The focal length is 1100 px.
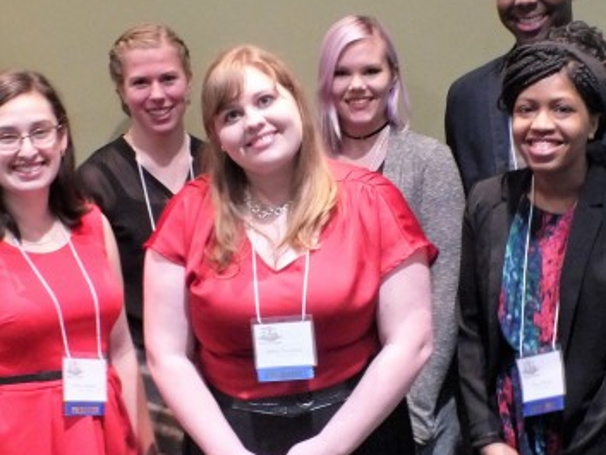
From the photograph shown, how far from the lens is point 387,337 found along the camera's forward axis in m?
2.11

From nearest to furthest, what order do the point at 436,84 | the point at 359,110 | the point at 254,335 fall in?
1. the point at 254,335
2. the point at 359,110
3. the point at 436,84

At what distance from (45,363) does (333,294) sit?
0.56 m

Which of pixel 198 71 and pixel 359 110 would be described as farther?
pixel 198 71

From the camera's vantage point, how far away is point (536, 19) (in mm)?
2538

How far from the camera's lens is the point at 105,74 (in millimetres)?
3139

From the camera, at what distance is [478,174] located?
2585mm

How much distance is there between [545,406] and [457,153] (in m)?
0.81

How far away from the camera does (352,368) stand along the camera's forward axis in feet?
6.91

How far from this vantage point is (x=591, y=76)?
6.81 ft

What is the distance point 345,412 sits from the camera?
2042 mm

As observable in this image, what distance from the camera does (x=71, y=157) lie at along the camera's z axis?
2236 millimetres

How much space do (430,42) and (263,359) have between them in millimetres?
1361

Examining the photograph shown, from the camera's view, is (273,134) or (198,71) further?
(198,71)

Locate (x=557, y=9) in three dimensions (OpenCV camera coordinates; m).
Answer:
(0.59, -0.50, 2.54)

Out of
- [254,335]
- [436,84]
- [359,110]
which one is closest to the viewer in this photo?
[254,335]

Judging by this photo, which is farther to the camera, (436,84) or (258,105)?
(436,84)

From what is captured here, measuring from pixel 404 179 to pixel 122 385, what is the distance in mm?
767

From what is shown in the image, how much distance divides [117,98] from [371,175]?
47.1 inches

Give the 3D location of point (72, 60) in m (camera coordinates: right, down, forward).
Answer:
(-0.66, -0.48, 3.14)

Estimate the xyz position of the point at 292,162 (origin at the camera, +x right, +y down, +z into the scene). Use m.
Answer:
(-0.02, -0.13, 2.14)

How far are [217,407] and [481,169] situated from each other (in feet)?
2.98

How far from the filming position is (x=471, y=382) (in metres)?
2.17
